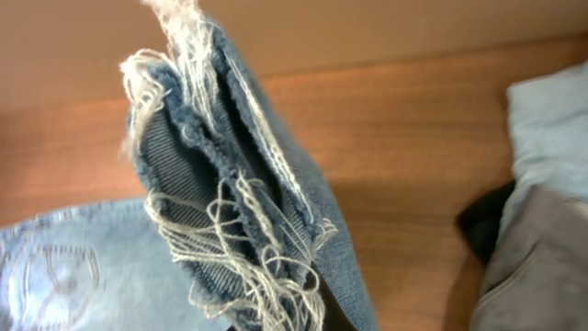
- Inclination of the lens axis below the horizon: 65 deg
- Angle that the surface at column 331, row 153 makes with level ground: 0 deg
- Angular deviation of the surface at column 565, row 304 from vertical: 85 deg
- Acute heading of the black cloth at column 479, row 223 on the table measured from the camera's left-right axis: 63 deg
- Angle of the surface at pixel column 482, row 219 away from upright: 58 deg
